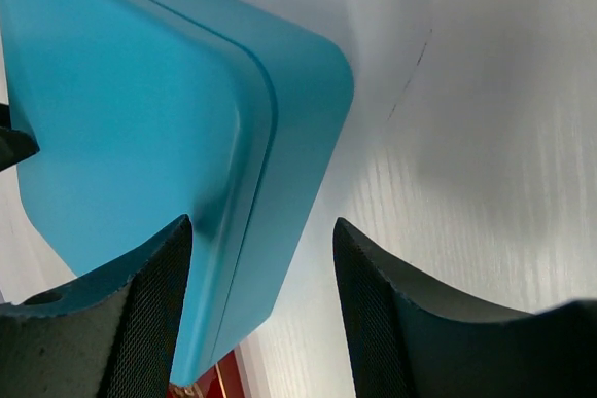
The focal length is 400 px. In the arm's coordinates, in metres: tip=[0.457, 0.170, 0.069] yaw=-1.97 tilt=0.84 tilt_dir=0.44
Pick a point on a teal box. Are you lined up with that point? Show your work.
Teal box: at (170, 100)
Going straight down, the gripper lands at: (337, 184)
Offset right in the image ~ -0.031 m
Offset up in the image ~ 0.045 m
Image right, in the arm's axes = (cos(yaw), sin(yaw)) = (cos(-1.97), sin(-1.97)) = (-0.389, -0.921)
Image up, in the arm's axes = (-sin(yaw), cos(yaw)) = (0.921, -0.389)
Move = offset right * image right + offset up * image up = -0.031 * (-0.389, -0.921) + 0.045 * (0.921, -0.389) = (0.054, 0.011) m
Goal = tip + move = (0.457, 0.170) + (0.054, 0.011) = (0.511, 0.181) m
Length of the move = sqrt(0.054**2 + 0.011**2) = 0.055 m
Lined up (within 0.02 m)? 0.055 >= 0.02, so no
